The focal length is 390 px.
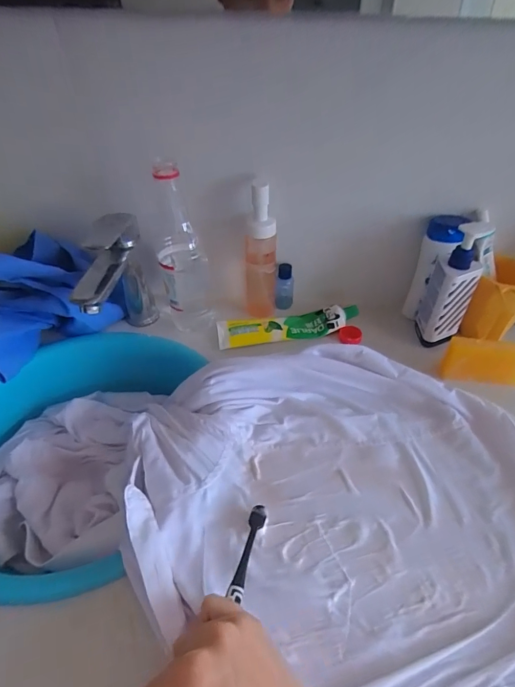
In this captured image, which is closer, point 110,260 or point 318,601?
point 318,601

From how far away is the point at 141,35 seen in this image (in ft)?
1.436

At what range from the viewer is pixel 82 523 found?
418 mm

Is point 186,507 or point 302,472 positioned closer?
point 186,507

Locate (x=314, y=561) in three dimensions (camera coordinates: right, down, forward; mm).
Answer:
(52, 199, 347)

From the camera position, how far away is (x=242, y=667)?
0.228 meters

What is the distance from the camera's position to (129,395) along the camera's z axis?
567 mm

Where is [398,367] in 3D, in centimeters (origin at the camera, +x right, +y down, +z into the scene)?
(17.5, 3.0, 48.1)

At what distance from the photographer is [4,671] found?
0.291 metres

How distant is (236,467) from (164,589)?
0.437 ft

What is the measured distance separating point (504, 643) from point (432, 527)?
97mm

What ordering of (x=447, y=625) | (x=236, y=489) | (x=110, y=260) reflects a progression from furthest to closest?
(x=110, y=260)
(x=236, y=489)
(x=447, y=625)

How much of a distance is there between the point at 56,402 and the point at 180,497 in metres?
0.285

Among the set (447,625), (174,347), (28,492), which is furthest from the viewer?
(174,347)

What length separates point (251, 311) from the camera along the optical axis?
63.4 centimetres

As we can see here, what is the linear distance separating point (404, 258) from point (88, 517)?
0.545 metres

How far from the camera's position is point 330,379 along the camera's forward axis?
19.47 inches

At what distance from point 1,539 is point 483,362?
22.94 inches

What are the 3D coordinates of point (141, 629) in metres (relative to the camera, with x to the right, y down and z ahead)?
(-0.093, 0.232, 0.312)

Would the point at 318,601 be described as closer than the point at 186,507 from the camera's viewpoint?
Yes

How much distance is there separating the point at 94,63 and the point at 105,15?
66 mm

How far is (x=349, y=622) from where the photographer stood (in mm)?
310

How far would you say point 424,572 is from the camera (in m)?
0.337
